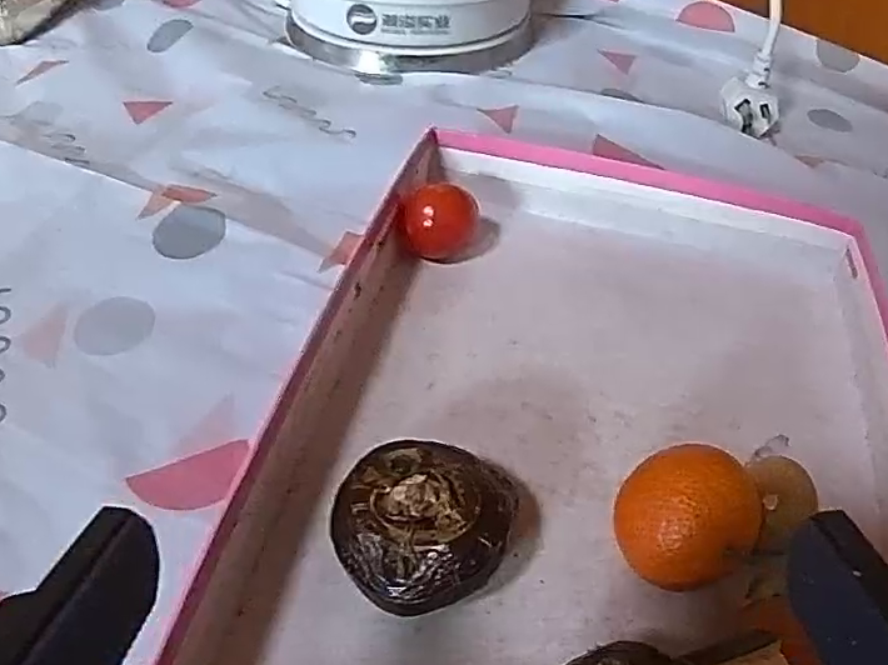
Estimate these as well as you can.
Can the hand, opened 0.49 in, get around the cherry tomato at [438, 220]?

No

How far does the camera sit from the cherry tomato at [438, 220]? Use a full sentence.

Looking through the camera, the cherry tomato at [438, 220] is about 11.0 in away.

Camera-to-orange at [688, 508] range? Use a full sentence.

The orange at [688, 508] appears at a camera distance of 7.0 in.

